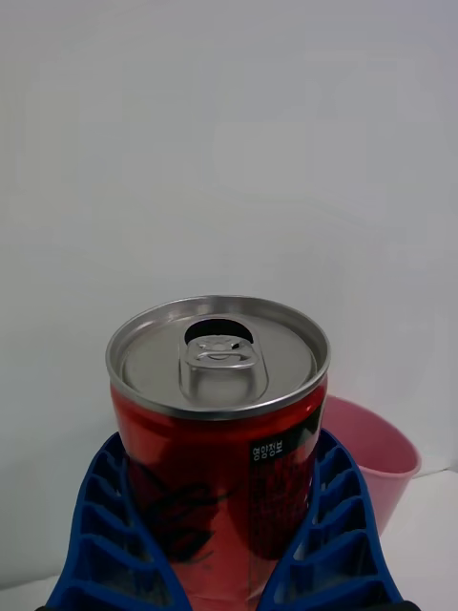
Question: Estimate the true distance between pixel (113, 163) and pixel (348, 294). Use cm. Reply in plain English.
Answer: Around 33.2 cm, point to point.

Question: Where along the depth axis is pixel (353, 254), counting from the camera? Use cm. Reply in plain English.
Answer: I'd estimate 47.6 cm.

Question: the depth at pixel (198, 47)? Use cm. Reply in plain English.
Answer: It's 31.3 cm away.

Question: Which is the far one, pixel (102, 204) or pixel (348, 294)? Reply in plain English.
Answer: I'd go with pixel (348, 294).

Question: Does pixel (113, 163) appear deeper in the image than pixel (343, 395)?
Answer: no

Question: What is the true 3D distance from pixel (343, 395) to pixel (198, 47)? Use cm. Reply in plain English.
Answer: About 47.4 cm.

Question: What distance is there between pixel (366, 389) and pixel (353, 254)? Use cm. Reply in plain English.
Answer: Close to 23.2 cm.

